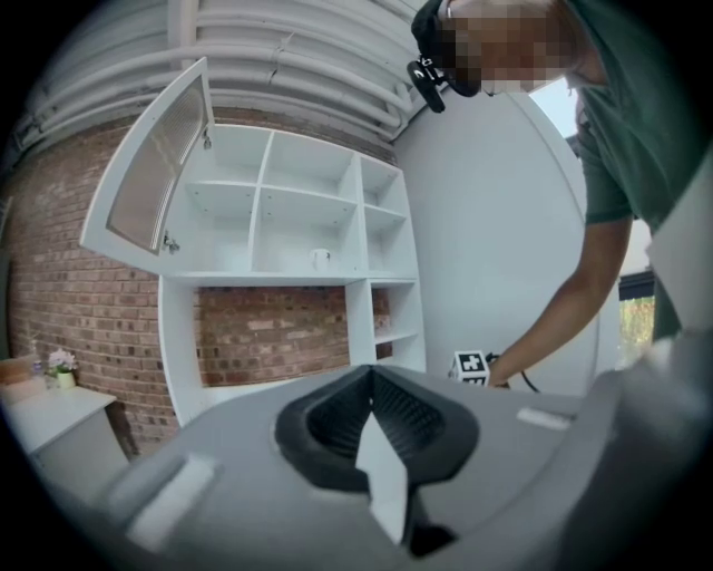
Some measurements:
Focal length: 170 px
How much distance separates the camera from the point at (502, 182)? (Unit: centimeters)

Roughly 64.0cm from the viewpoint.

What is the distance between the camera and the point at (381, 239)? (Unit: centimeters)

I'd estimate 100.9cm.

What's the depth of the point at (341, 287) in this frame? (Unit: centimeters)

The point at (341, 287) sits about 91.5cm away.

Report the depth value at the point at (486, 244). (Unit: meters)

Looks like 0.765m.

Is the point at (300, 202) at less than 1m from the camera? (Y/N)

Y

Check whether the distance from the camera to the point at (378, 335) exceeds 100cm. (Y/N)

N

